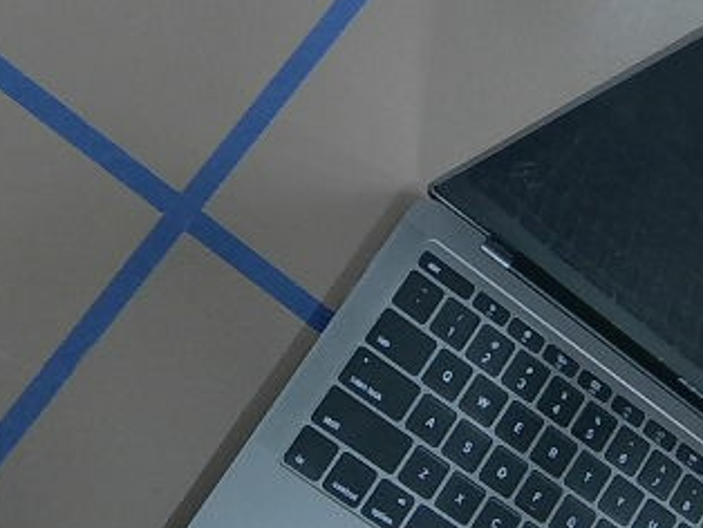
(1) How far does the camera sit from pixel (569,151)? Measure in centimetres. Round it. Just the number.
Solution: 35
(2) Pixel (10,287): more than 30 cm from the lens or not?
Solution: Yes
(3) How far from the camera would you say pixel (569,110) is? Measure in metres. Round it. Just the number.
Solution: 0.33
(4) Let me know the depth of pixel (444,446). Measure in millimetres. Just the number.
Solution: 422
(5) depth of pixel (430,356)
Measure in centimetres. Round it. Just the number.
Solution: 42
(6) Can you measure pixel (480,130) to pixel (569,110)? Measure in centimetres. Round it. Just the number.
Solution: 10
